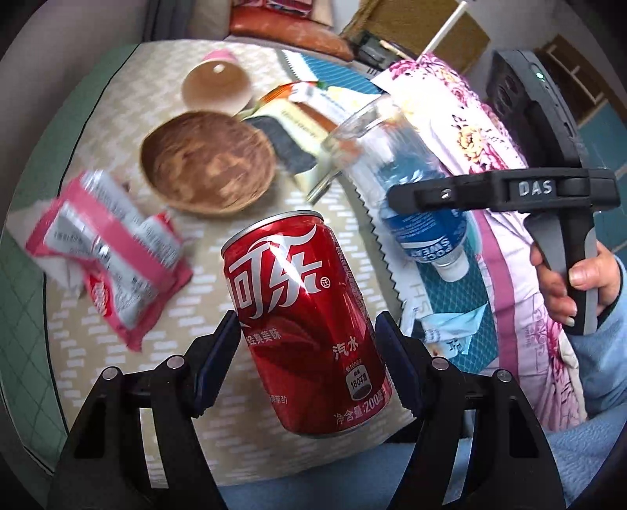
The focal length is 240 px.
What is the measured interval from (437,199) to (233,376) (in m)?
0.168

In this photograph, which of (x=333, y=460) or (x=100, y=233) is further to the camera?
(x=333, y=460)

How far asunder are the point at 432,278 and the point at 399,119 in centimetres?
18.1

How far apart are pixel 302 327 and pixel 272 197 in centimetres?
14.2

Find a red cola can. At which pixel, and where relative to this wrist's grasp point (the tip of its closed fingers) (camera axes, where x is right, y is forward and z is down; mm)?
[304,314], offset (-1, -44, -13)

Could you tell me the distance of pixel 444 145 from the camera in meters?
0.567

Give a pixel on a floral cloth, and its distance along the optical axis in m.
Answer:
(470,130), 0.510 m

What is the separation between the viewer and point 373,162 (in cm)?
15.1

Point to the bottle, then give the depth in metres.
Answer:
(421, 220), 0.150 metres

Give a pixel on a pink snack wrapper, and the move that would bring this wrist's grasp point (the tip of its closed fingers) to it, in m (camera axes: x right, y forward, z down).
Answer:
[106,251], offset (-0.109, -0.033, -0.037)

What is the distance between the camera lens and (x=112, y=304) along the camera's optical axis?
0.347 ft

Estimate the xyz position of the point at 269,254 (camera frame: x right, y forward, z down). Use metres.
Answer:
(-0.014, 0.092, -0.001)

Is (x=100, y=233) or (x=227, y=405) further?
(x=227, y=405)

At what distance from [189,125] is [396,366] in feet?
0.752

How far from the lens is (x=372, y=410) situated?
0.082 meters

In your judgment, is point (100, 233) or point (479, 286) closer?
point (100, 233)

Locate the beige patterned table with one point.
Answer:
(117,110)

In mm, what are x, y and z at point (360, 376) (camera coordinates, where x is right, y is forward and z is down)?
(21, 84, 48)

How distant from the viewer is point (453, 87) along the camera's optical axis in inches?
23.94

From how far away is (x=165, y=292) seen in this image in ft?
0.439

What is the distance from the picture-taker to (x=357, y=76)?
44.5cm

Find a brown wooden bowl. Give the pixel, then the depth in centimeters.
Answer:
(208,163), 19.0 centimeters

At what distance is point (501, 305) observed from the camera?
0.452 m
